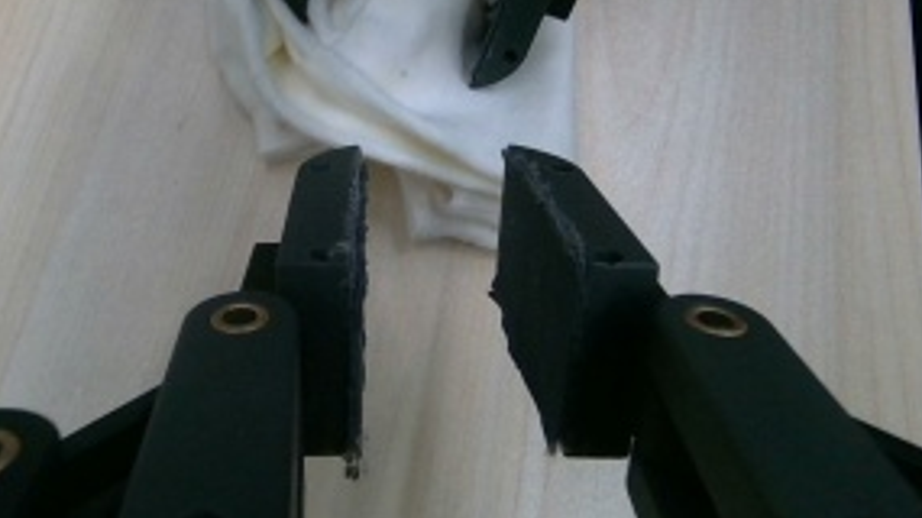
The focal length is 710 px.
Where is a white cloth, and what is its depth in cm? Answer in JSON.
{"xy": [351, 79], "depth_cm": 13.0}
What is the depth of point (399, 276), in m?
0.149
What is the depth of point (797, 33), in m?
0.174
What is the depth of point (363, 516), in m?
0.133
